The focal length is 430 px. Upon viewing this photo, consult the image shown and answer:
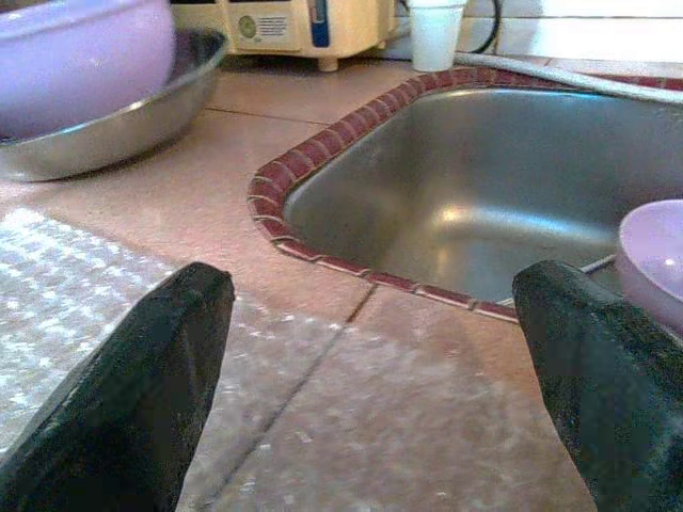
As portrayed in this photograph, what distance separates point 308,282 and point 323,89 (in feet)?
0.89

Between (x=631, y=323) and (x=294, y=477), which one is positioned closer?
(x=631, y=323)

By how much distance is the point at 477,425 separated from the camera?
0.339ft

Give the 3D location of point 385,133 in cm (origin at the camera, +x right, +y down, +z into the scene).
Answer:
(3.6, -9.4, 34.3)

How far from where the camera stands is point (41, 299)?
155 mm

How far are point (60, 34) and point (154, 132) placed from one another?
5.9cm

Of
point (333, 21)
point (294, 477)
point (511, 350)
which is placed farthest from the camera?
point (333, 21)

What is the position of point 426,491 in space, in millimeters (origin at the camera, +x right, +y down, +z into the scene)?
(18, 51, 91)

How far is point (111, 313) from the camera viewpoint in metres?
0.15

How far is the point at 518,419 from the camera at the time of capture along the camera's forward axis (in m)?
0.10

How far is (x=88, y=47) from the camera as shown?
0.22 meters

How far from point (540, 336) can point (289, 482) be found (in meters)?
0.06

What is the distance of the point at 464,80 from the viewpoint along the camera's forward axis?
16.18 inches

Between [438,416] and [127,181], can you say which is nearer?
[438,416]

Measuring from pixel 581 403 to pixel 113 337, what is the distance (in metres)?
0.08

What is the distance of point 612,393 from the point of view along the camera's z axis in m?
0.07

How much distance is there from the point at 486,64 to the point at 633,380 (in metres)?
0.42

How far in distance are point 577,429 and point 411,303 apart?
0.226 ft

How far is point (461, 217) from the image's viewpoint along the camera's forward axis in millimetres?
447

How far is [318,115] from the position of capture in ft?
1.04

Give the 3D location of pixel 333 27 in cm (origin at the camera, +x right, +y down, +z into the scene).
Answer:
(-0.7, -19.7, 37.5)

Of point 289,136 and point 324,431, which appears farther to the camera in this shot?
point 289,136

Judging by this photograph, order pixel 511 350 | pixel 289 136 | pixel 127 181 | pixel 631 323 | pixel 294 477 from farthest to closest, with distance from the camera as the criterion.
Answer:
pixel 289 136 → pixel 127 181 → pixel 511 350 → pixel 294 477 → pixel 631 323
